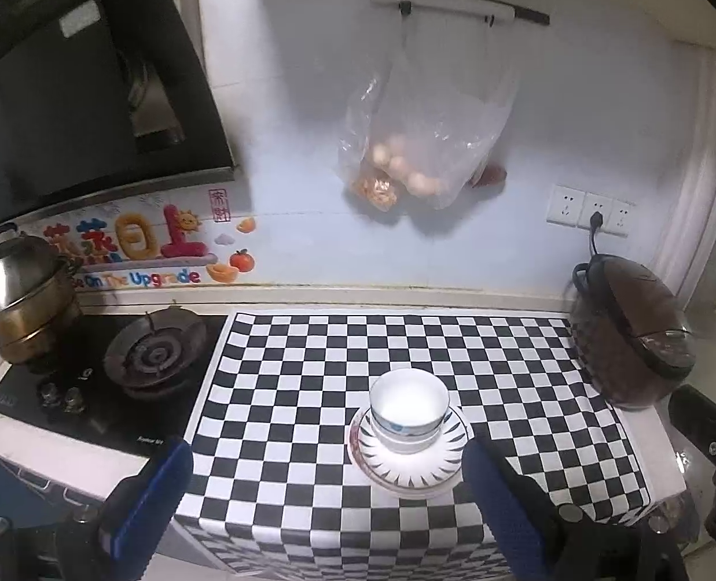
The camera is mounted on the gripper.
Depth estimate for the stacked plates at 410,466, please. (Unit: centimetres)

About 47.5 cm from the camera.

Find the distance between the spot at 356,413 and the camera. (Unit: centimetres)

Depth: 54.0 cm.

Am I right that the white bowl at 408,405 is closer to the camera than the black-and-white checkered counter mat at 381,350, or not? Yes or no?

Yes.

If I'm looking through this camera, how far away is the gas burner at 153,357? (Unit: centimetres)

About 64.5 cm.

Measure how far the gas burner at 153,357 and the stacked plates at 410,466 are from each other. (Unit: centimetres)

Roughly 55.6 cm in a straight line.

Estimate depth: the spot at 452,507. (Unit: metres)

Around 0.439 m.

